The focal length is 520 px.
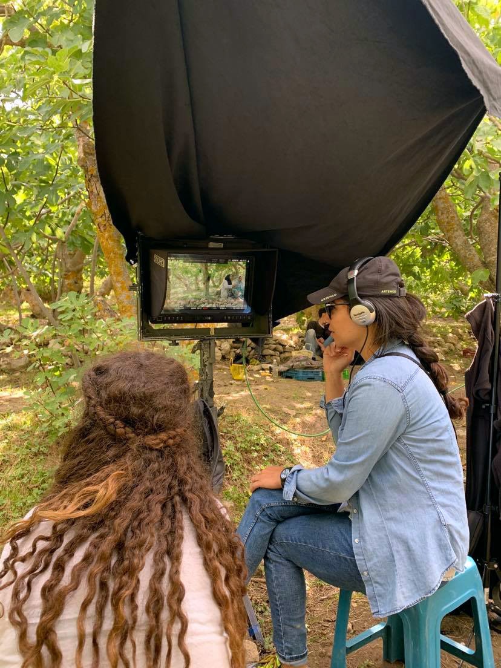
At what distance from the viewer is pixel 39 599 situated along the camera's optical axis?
0.92m

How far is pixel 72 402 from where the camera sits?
3.94m

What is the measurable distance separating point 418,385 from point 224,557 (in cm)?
90

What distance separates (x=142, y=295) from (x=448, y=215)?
12.5 feet

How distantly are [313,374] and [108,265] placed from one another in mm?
4271

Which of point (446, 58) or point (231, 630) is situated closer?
point (231, 630)

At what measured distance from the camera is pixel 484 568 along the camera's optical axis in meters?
2.45

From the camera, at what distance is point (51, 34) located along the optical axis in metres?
3.01

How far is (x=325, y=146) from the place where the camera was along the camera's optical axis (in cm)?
181

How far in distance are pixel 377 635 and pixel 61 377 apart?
8.55ft

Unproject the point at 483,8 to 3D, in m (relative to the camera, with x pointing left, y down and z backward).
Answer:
(-1.39, -1.94, -3.10)

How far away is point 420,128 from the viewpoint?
1771 millimetres

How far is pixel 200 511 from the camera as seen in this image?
1049mm

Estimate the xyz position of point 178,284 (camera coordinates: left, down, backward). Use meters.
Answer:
(0.29, -0.20, -2.09)

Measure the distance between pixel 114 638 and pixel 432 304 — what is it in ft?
33.4

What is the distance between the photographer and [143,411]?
3.63 ft

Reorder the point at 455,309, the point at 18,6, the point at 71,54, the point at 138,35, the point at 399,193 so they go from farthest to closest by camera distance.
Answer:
the point at 455,309 > the point at 18,6 > the point at 71,54 > the point at 399,193 > the point at 138,35

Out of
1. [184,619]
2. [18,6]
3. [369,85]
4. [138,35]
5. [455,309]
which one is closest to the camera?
[184,619]

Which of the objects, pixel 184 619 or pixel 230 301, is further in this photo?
pixel 230 301

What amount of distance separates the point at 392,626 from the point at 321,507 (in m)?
0.76

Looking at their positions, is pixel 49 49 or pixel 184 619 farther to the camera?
pixel 49 49

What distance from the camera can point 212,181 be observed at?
196cm

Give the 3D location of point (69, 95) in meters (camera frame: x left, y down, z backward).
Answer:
(0.98, -1.29, -2.82)
